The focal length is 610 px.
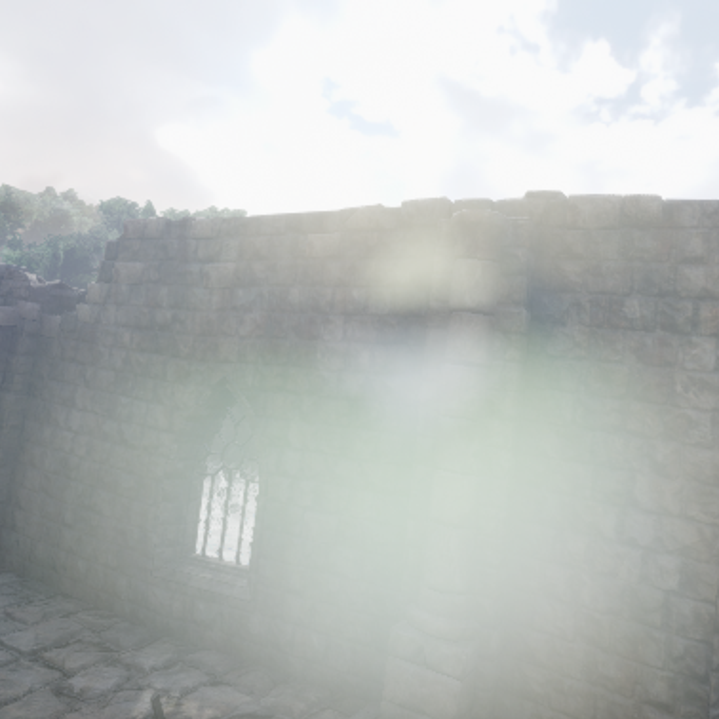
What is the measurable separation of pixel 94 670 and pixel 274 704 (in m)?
2.75

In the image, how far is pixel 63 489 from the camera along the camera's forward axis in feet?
39.5

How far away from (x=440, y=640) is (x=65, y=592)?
7574 millimetres

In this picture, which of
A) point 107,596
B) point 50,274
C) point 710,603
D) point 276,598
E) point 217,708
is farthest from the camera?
point 50,274

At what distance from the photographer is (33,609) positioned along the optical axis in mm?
11102

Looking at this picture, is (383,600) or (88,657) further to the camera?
(88,657)

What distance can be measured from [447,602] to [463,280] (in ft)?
12.9

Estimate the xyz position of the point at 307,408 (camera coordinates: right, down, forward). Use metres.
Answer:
(-0.74, 0.70, 9.37)

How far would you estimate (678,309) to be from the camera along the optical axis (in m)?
6.78

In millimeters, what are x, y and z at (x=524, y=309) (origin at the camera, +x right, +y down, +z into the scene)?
(2062, -637, 7346)

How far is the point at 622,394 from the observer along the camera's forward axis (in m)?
7.06

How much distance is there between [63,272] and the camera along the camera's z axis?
2543 inches

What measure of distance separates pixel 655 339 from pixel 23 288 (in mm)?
11809

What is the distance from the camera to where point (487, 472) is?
24.7 feet

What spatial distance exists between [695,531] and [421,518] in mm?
3252

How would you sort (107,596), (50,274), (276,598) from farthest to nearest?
(50,274)
(107,596)
(276,598)

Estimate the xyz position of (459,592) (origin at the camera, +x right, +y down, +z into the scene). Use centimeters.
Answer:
(125, 280, 751)

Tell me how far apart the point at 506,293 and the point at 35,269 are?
66.7 meters

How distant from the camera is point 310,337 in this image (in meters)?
9.39

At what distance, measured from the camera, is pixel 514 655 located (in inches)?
301

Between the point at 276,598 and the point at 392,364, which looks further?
the point at 276,598

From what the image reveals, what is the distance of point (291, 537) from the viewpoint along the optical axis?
371 inches

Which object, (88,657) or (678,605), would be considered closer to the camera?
(678,605)
